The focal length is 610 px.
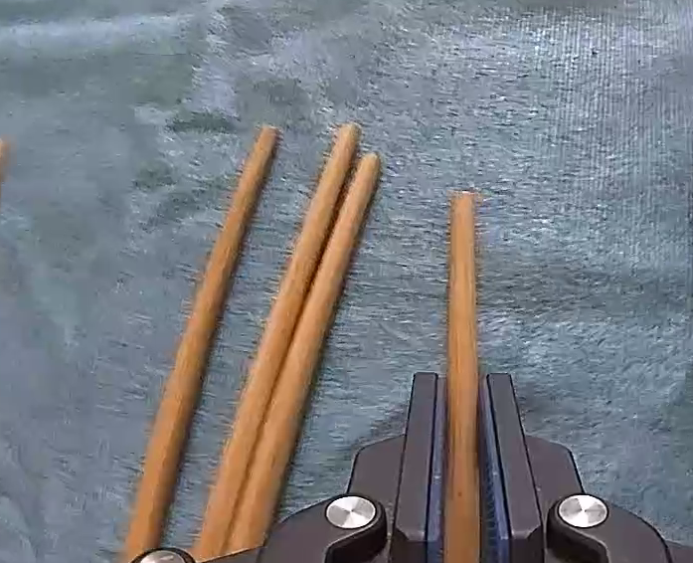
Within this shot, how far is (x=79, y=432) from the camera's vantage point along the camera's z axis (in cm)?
14.8

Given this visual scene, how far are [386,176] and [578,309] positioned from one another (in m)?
0.057

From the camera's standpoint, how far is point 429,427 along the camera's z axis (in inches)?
4.05

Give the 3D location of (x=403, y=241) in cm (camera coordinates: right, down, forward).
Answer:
(1.3, -0.9, 14.4)

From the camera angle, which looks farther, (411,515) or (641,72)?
(641,72)

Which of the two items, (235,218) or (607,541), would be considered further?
(235,218)

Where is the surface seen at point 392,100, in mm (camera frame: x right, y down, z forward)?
(11, -48, 158)

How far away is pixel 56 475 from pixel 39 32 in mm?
171

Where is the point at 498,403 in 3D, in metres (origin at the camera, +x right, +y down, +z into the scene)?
(0.027, 0.022, 0.107)

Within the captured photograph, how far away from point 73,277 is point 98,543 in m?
0.074

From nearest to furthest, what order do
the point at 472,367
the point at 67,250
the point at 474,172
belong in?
1. the point at 472,367
2. the point at 474,172
3. the point at 67,250

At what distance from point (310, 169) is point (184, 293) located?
0.046 m

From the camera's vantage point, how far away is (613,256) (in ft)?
0.425

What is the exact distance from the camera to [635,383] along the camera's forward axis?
0.119m

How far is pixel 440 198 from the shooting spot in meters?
0.145

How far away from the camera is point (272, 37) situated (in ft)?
0.577

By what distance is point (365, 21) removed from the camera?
17.0 centimetres

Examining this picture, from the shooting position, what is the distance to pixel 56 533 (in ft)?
0.460

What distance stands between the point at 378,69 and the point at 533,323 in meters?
0.083

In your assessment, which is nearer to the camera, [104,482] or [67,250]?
[104,482]

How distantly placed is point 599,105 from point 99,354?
0.147 m

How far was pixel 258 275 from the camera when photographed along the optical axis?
0.492 feet

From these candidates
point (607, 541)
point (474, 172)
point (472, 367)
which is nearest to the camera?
point (607, 541)
